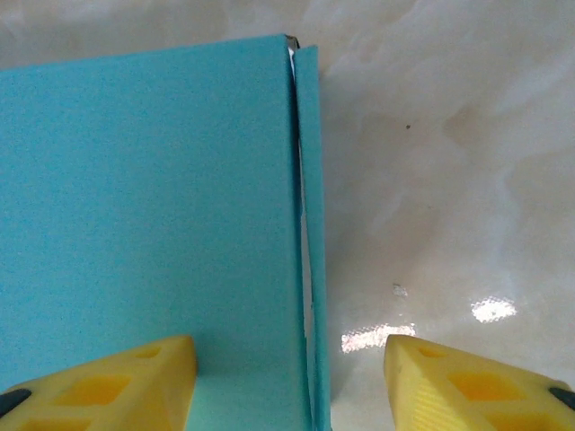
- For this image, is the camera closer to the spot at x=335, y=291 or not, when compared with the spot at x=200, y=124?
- Nope
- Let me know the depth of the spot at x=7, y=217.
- About 99 millimeters
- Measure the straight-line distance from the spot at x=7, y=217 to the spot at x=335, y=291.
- About 104 millimeters
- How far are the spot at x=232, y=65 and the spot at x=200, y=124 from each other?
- About 16 millimeters
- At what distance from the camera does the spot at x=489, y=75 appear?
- About 104 millimeters
